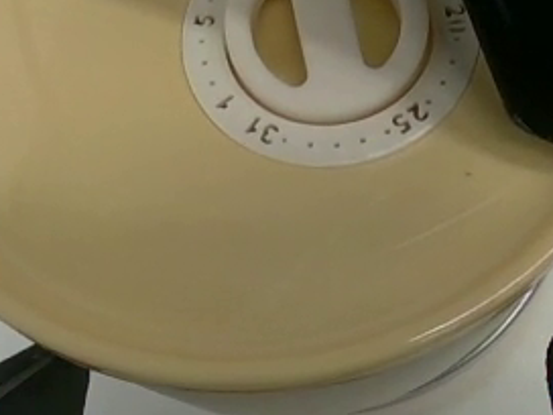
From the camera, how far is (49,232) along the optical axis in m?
0.11

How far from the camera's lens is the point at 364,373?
96mm

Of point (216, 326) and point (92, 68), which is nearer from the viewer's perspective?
point (216, 326)

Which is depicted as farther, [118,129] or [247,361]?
[118,129]

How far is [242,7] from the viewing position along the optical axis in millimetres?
122

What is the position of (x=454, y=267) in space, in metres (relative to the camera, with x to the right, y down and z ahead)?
(0.022, 0.008, 0.098)

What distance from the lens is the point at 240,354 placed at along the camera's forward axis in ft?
0.32

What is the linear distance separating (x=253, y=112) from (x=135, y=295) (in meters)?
0.03

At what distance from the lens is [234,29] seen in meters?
0.12

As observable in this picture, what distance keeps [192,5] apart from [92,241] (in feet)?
0.14

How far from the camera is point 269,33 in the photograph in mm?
122

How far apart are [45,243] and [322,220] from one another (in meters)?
0.04

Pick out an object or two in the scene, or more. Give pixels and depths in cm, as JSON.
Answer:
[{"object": "tan lid", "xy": [112, 151], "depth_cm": 11.5}]

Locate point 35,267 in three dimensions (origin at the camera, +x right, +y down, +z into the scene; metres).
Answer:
(-0.032, 0.008, 0.105)

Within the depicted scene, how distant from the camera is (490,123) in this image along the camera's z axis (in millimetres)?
108

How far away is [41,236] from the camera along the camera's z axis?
108 mm

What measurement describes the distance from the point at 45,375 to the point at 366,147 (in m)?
0.07
